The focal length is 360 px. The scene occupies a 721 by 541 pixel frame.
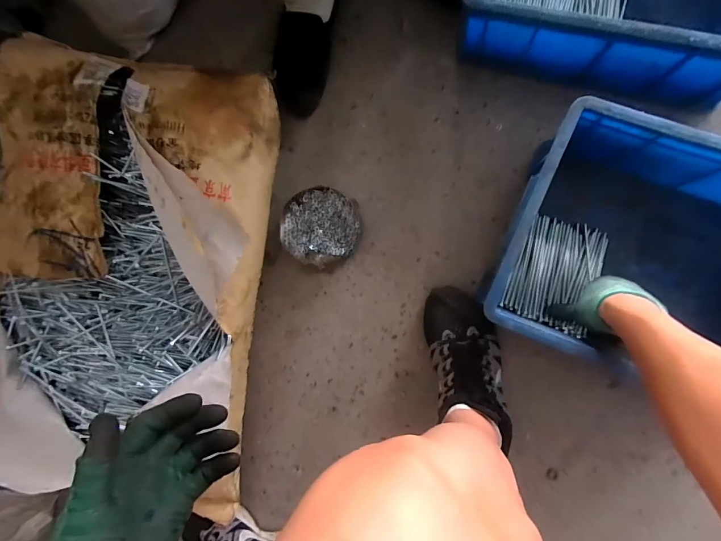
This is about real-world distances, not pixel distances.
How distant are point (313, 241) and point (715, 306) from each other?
25.13 inches

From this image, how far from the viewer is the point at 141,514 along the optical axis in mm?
286

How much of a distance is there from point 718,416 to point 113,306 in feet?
2.41

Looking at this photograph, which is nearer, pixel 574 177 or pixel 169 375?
pixel 574 177

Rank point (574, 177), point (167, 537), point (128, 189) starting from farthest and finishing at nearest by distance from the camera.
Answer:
point (128, 189), point (574, 177), point (167, 537)

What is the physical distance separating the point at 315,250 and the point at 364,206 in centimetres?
11.8

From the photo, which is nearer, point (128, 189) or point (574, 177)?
point (574, 177)

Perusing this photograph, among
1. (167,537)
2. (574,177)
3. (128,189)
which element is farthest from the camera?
(128,189)

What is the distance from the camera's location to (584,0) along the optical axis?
1.867ft

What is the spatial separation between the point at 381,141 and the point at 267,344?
0.41 meters

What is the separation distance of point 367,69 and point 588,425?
0.71 meters

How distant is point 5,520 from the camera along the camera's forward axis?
0.71 m

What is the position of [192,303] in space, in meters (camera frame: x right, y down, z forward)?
(-0.287, 0.056, 0.623)

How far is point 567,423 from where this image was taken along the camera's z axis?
597 millimetres

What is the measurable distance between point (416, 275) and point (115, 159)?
0.53 metres

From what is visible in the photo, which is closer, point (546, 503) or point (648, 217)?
point (648, 217)

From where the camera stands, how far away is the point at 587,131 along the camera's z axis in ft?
1.53

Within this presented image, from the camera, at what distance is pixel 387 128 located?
64.2 centimetres

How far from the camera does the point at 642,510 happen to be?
0.56 meters

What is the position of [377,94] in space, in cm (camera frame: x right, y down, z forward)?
(3.0, -31.3, 64.6)

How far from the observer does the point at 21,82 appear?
0.57 m

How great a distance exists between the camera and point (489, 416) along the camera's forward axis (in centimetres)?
49.8

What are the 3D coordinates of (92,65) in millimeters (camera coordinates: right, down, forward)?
(-410, -313, 558)
